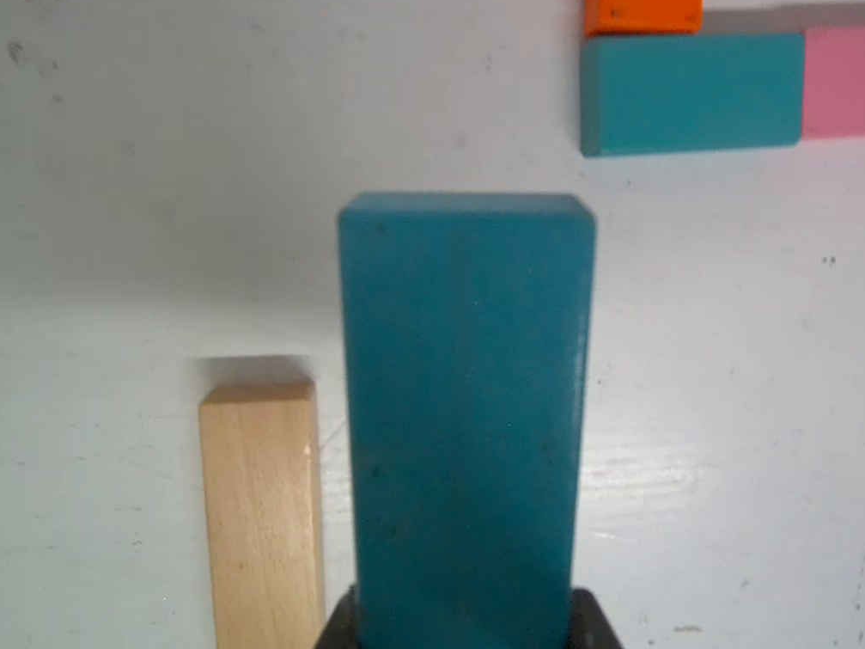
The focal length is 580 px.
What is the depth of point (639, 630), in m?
0.198
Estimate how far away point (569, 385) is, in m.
0.071
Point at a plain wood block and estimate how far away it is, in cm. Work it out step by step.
Location: (258, 429)
Opposite edges: (208, 549), (321, 541)
Span in the image = sqrt((321 - 208)**2 + (549 - 541)**2) = 113 px
Actual span ~ 3.1 cm
Depth = focal length * actual span / span in the image = 580 * 3.1 / 113 = 15.9 cm
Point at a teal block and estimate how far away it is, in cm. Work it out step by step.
Location: (681, 92)
Opposite edges: (581, 96), (803, 91)
Span in the image = sqrt((803 - 581)**2 + (96 - 91)**2) = 222 px
Actual span ~ 6.2 cm
Depth = focal length * actual span / span in the image = 580 * 6.2 / 222 = 16.2 cm
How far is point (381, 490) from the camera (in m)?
0.074
